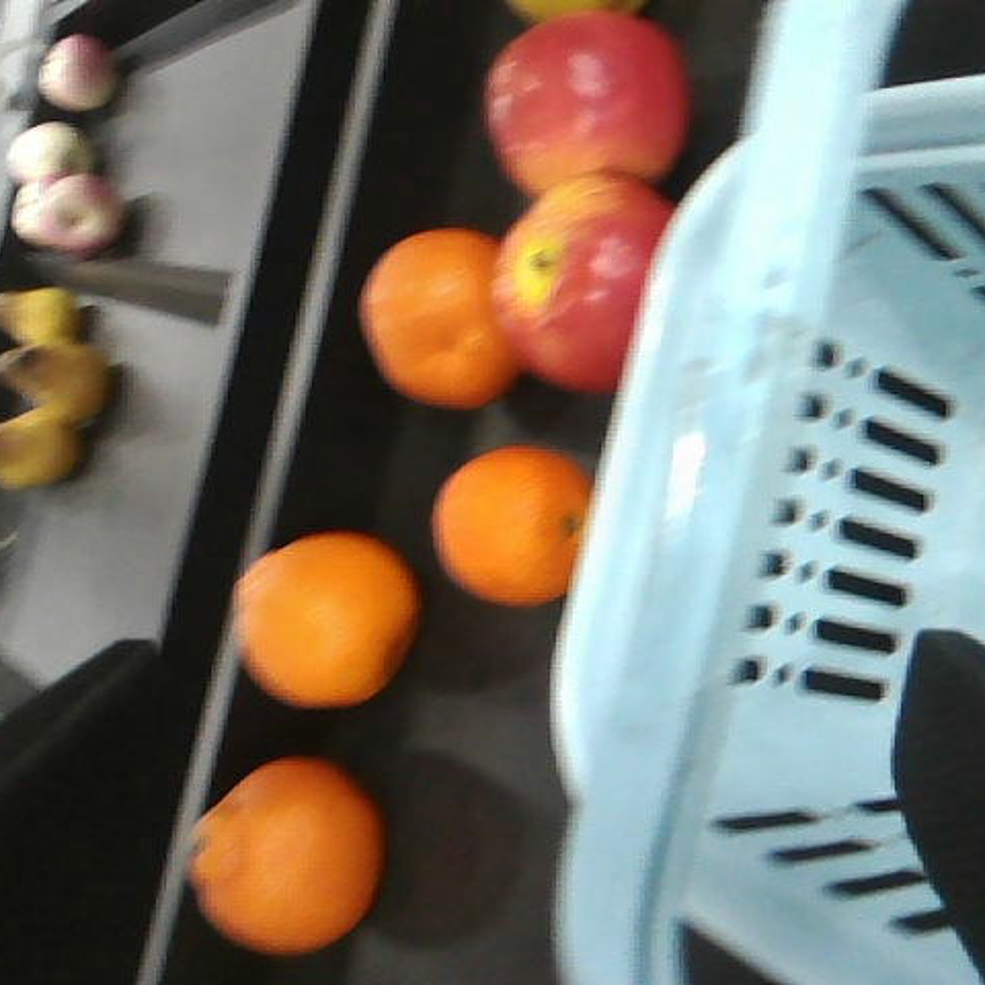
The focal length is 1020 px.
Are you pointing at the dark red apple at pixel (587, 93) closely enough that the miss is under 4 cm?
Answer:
Nope.
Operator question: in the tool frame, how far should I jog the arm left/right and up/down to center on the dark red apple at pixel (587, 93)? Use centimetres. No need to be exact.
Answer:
right 3 and up 5
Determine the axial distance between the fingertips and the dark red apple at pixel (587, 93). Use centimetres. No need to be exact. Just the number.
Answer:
37
